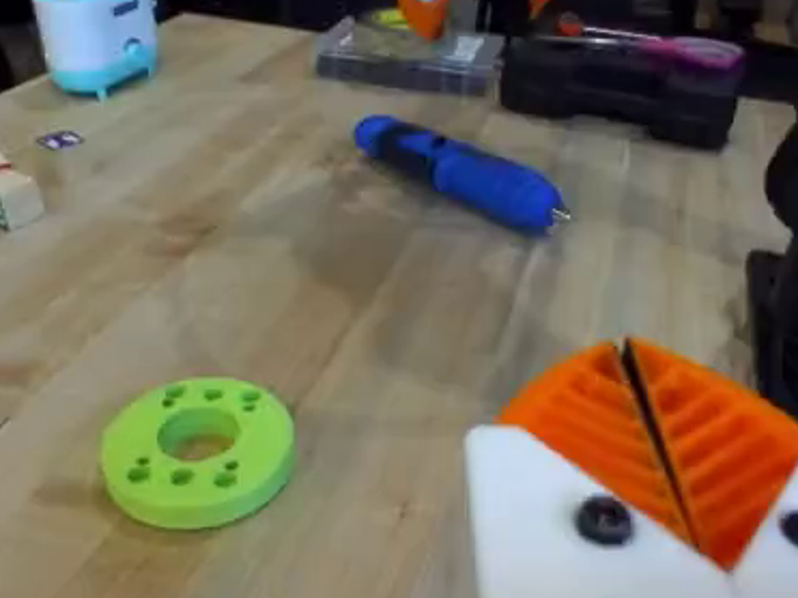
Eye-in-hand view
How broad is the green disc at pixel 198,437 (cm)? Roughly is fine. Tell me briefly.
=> For the green disc at pixel 198,437, the width is 9 cm.
